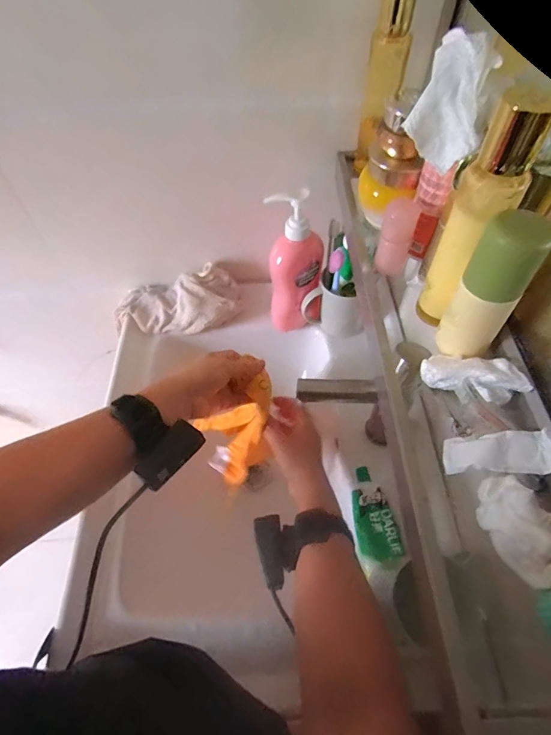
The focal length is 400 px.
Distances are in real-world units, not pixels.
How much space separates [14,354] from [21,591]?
72.5cm

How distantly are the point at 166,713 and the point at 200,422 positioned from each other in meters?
0.36

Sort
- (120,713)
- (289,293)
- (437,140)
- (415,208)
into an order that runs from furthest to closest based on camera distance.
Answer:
(289,293)
(415,208)
(437,140)
(120,713)

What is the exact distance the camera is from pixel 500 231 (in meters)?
0.27

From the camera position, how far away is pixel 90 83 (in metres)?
0.73

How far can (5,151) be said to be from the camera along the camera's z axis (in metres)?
0.74

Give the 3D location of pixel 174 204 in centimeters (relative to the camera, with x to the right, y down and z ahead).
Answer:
(-23.7, -38.5, 95.4)

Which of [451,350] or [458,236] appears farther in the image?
[451,350]

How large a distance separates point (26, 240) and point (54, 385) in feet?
1.29

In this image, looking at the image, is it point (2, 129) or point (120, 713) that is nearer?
point (120, 713)

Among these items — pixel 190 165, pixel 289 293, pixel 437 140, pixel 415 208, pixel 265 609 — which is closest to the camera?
pixel 437 140

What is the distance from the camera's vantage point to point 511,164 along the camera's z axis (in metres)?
0.26

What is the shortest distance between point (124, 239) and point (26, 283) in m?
0.24

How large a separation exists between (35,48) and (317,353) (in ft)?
2.20

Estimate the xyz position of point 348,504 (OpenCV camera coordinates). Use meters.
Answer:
(0.098, 0.184, 0.544)

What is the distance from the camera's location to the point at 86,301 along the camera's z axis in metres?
1.02

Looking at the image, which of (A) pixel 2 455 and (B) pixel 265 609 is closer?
(A) pixel 2 455

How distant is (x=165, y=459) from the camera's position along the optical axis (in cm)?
40.2

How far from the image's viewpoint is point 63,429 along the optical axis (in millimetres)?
376

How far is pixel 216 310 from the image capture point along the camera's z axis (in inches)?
27.18

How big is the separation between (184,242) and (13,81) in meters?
0.43

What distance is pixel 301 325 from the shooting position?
70.5 centimetres

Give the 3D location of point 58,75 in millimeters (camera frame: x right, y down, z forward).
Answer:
(-373, -502, 695)
